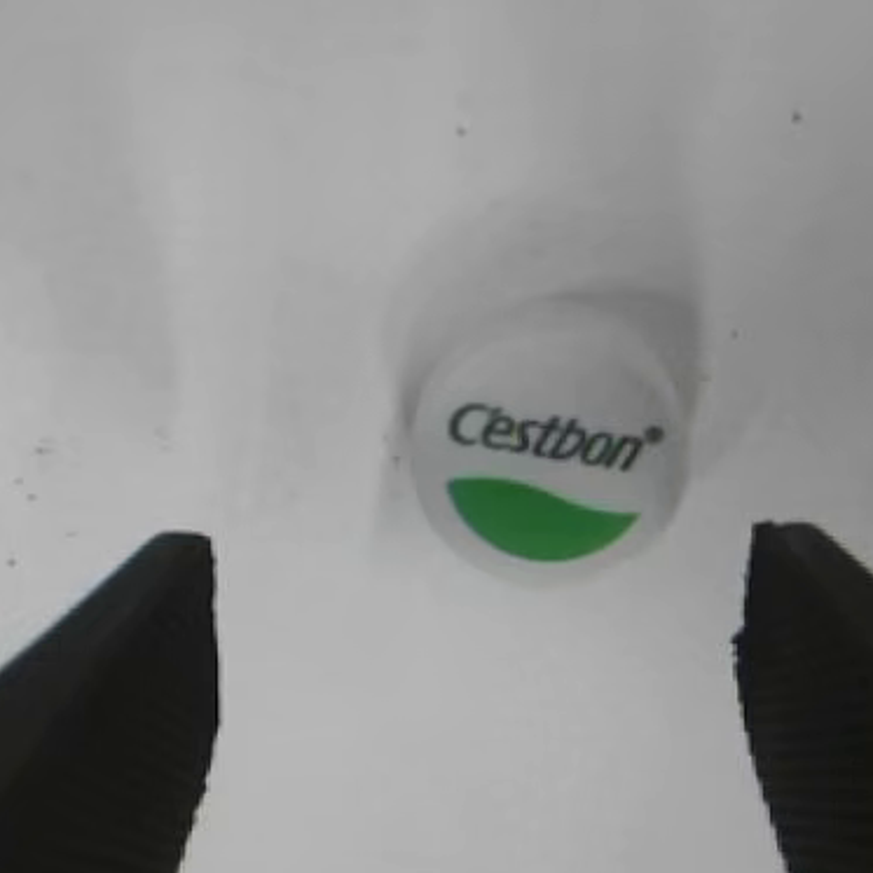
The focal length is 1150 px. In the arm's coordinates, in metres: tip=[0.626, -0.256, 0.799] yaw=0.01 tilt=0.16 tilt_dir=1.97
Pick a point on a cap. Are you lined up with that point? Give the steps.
Cap: pixel (544, 455)
Spot straight below the gripper: (490, 564)
Offset right in the picture: about 0.005 m
Offset up in the picture: about 0.018 m
Picture right, in the arm's axes = (cos(yaw), sin(yaw)) = (cos(0.01), sin(0.01)) = (1.000, 0.010)
Picture up, in the arm's axes = (-sin(yaw), cos(yaw)) = (-0.010, 1.000)
Move = offset right * picture right + offset up * picture up = 0.005 * (1.000, 0.010) + 0.018 * (-0.010, 1.000) = (0.005, 0.018) m
Target = tip + move = (0.626, -0.256) + (0.005, 0.018) = (0.631, -0.238) m
Length of the move = sqrt(0.005^2 + 0.018^2) = 0.019 m
Lined up (within 0.02 m)? 0.019 < 0.02, so yes
